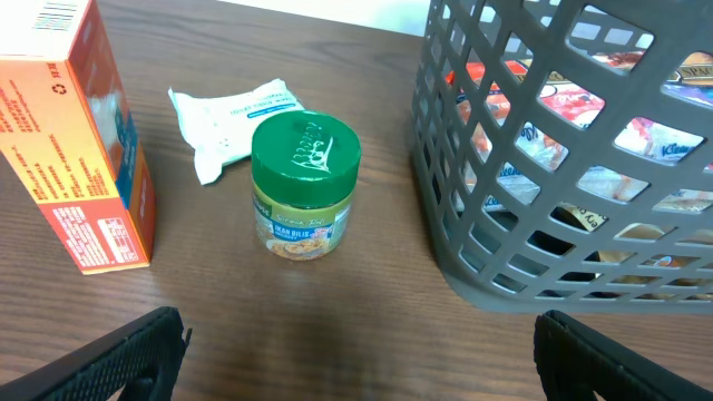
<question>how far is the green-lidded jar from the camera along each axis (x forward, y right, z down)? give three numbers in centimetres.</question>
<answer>(21.6, -3.2, -3.4)</answer>
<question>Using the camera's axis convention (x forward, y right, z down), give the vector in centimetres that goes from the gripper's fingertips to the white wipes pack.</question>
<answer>(19.3, -11.1, -9.7)</answer>
